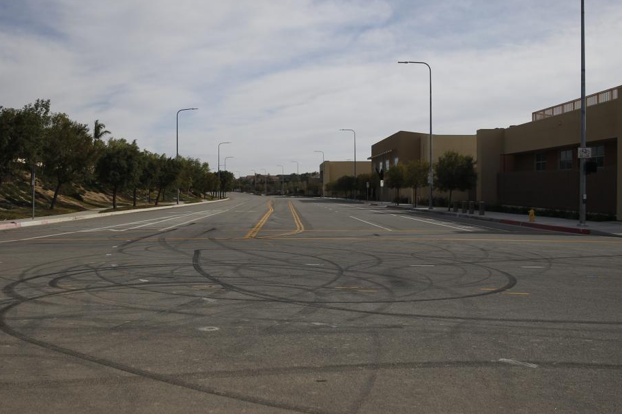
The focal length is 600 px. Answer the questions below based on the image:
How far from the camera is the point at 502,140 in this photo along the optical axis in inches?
1962

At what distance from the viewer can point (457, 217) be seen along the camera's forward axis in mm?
38576

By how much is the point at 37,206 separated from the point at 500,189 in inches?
1455

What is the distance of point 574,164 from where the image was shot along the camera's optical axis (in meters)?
39.4

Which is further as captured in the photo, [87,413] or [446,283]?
[446,283]

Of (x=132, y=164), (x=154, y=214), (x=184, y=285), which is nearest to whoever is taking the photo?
(x=184, y=285)

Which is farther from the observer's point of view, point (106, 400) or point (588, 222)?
point (588, 222)

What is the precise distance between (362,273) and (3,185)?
1839 inches

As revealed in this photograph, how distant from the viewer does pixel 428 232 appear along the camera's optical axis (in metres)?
24.0

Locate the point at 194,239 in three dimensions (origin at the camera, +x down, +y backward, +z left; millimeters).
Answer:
(1113, -20275, 3957)

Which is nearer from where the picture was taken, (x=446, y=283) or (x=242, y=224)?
(x=446, y=283)

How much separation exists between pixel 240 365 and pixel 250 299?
341 centimetres

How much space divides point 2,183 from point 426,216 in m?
36.4

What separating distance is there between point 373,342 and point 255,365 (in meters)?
1.49

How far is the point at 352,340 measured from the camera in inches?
264

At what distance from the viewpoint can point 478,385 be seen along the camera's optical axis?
525 centimetres

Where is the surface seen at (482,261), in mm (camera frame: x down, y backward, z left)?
(1267, -14102, -3957)

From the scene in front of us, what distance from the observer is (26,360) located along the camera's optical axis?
19.1 ft

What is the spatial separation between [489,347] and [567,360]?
2.52 ft

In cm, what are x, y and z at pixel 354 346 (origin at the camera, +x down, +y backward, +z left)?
(149, -645, -46)

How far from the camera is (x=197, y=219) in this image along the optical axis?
3571 centimetres

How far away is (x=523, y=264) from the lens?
13.6m

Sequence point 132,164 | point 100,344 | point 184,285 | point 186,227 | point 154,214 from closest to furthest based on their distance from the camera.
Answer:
1. point 100,344
2. point 184,285
3. point 186,227
4. point 154,214
5. point 132,164
